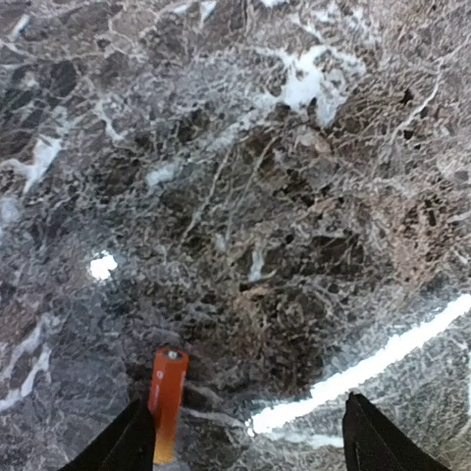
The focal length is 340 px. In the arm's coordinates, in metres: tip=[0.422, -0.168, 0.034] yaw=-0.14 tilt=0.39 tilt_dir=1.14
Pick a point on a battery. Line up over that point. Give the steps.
Battery: pixel (170, 362)
Going straight down, the gripper lands at: (244, 393)
Offset right in the picture ≈ -0.023 m
Offset up in the picture ≈ 0.016 m
Picture right, in the arm's axes = (cos(yaw), sin(yaw)) = (cos(-0.14), sin(-0.14)) = (0.990, -0.140)
Picture up, in the arm's axes = (-sin(yaw), cos(yaw)) = (0.140, 0.990)
Move = offset right × picture right + offset up × picture up = -0.023 × (0.990, -0.140) + 0.016 × (0.140, 0.990) = (-0.021, 0.019) m
Target = tip + move = (0.422, -0.168) + (-0.021, 0.019) = (0.401, -0.149) m
Length of the move = √((-0.021)² + 0.019²) = 0.028 m
Lined up to begin with (within 0.02 m)? 0.028 ≥ 0.02, so no
